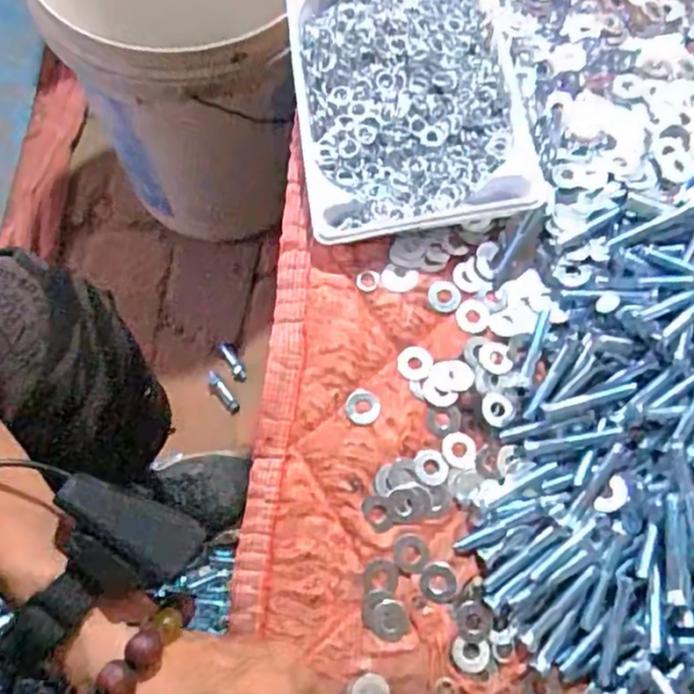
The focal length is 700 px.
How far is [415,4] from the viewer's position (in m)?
0.503

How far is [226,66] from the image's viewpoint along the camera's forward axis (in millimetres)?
660

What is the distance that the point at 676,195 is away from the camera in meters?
0.446

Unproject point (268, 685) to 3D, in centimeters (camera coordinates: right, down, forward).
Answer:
(-3.7, 15.9, 32.8)

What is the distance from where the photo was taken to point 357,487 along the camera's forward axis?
0.419 metres

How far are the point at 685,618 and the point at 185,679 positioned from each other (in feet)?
0.846

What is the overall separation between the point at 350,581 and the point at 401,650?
46 millimetres

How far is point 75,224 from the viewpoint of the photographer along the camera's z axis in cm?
97.1

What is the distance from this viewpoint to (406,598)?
400 mm

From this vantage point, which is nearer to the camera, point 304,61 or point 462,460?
point 462,460

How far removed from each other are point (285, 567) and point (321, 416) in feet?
0.298

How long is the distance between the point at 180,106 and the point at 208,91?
44mm

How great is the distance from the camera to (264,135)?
735 millimetres

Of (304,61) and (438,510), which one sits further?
(304,61)

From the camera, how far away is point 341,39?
487 mm

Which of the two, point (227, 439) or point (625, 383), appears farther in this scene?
point (227, 439)

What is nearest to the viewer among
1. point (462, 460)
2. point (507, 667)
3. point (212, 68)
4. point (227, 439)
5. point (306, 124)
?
point (507, 667)

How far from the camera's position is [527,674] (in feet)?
1.271

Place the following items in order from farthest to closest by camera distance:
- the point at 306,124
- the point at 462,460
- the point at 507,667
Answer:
the point at 306,124 > the point at 462,460 > the point at 507,667

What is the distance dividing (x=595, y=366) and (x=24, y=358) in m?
0.331

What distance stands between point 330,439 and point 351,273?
0.112 metres

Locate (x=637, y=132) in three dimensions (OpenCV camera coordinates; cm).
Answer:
(19.5, -14.4, 46.9)

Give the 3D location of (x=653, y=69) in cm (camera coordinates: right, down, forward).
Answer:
(21.3, -19.3, 48.5)
